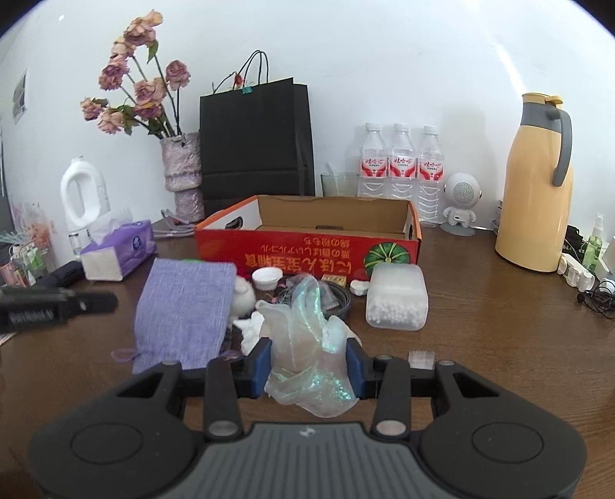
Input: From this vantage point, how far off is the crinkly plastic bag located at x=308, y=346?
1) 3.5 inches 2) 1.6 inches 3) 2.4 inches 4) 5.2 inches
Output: 4
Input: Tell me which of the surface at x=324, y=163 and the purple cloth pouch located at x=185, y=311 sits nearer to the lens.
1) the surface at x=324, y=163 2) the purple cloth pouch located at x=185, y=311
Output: 2
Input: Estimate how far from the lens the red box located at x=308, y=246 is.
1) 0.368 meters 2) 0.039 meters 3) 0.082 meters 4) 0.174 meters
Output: 1
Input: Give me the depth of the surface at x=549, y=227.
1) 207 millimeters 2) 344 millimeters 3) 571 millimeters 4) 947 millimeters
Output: 2
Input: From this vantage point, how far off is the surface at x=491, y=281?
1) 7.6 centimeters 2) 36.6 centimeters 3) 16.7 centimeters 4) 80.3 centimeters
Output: 2
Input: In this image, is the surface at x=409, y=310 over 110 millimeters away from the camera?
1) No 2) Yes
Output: 2
